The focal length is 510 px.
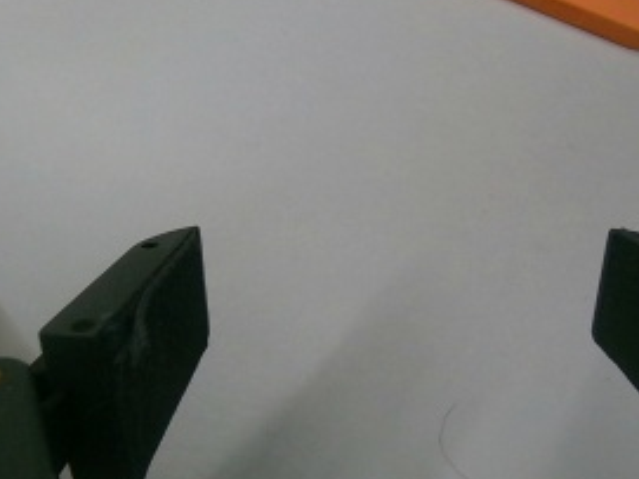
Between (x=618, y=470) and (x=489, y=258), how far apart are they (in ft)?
0.246

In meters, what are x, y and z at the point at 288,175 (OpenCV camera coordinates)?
(-0.011, -0.024, 0.196)

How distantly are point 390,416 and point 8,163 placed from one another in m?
0.161

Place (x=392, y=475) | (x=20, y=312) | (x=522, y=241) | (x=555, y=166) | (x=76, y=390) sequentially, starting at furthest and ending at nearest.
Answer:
(x=555, y=166)
(x=522, y=241)
(x=20, y=312)
(x=392, y=475)
(x=76, y=390)

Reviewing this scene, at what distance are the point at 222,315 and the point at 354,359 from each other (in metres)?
0.042

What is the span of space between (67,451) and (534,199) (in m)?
0.180

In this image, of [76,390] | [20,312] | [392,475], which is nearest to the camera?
[76,390]

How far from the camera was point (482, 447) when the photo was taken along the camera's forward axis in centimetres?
13.7

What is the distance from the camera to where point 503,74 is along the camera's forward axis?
0.249 m

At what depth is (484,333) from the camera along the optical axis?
159 millimetres

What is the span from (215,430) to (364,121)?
13.9 cm

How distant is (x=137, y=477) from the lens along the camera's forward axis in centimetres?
7.2

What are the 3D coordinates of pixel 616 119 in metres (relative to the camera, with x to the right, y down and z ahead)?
(0.140, -0.057, 0.233)

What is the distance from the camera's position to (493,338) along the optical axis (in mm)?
158

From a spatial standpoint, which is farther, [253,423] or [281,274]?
[281,274]

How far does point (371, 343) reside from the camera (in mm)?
155

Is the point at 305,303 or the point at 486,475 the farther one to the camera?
the point at 305,303

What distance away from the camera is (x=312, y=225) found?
0.182m

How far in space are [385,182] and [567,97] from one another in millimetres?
114

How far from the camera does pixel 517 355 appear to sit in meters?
0.155

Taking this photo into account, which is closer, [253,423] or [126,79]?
[253,423]

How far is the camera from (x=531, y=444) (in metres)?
0.138

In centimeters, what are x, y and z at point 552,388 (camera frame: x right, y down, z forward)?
(7.1, 4.5, 14.9)
